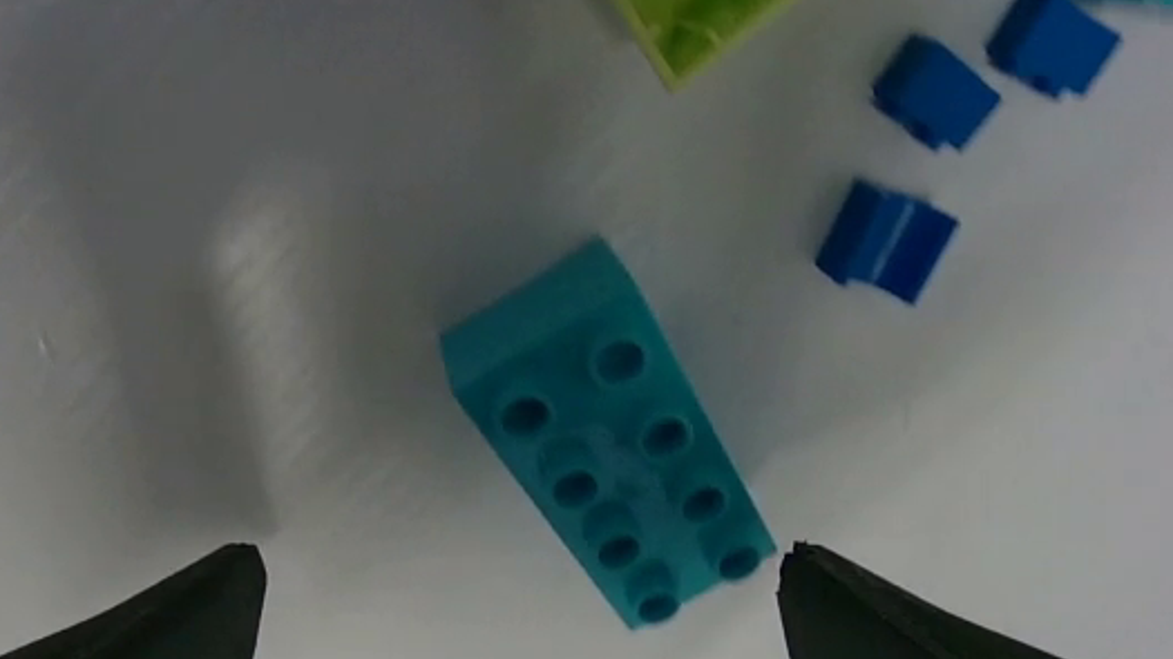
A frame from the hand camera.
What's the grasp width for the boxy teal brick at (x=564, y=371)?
3 cm
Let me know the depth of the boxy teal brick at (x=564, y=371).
13 cm
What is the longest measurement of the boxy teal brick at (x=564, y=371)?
6 cm
